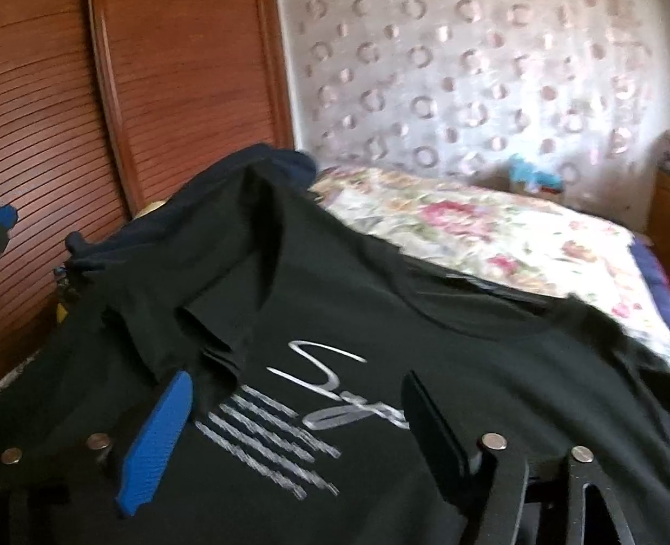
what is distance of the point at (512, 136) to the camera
1556 millimeters
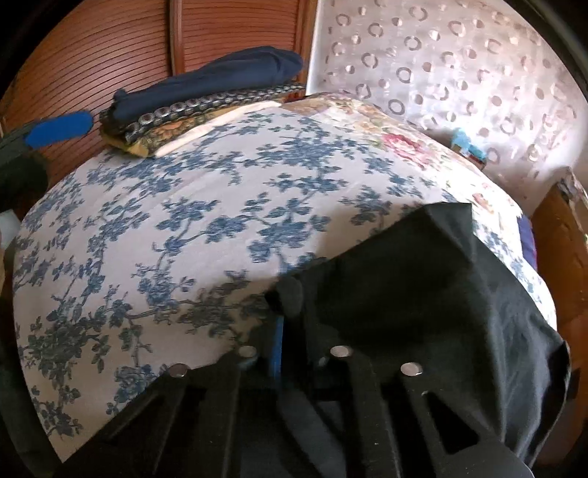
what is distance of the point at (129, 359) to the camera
127 millimeters
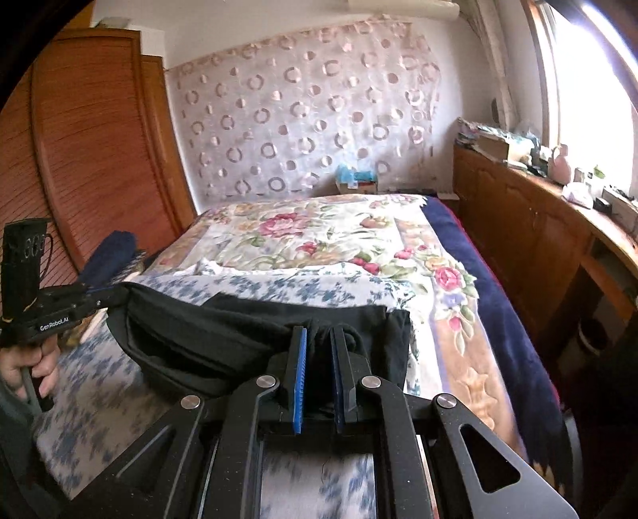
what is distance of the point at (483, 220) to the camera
1388 millimeters
